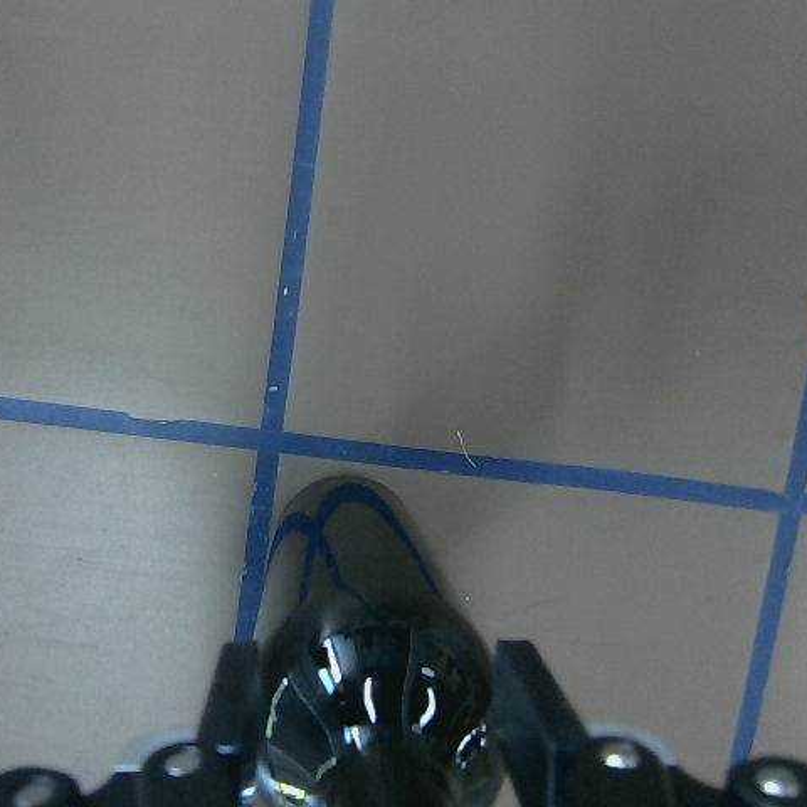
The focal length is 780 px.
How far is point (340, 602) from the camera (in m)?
0.206
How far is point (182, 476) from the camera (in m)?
0.352
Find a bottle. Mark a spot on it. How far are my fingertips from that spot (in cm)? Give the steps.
Where the fingertips would meet: pixel (375, 685), depth ≈ 16.0 cm
Bottle: pixel (375, 671), depth ≈ 18.7 cm
Ahead = object depth - fingertip depth = 18.7 - 16.0 = 2.7 cm
Right of the fingertips ≈ 0.2 cm
Down from the fingertips ≈ 0.6 cm
Distance = sqrt(ahead^2 + right^2 + down^2) = sqrt(2.7^2 + 0.2^2 + 0.6^2) = 2.8 cm
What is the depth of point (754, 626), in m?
0.363
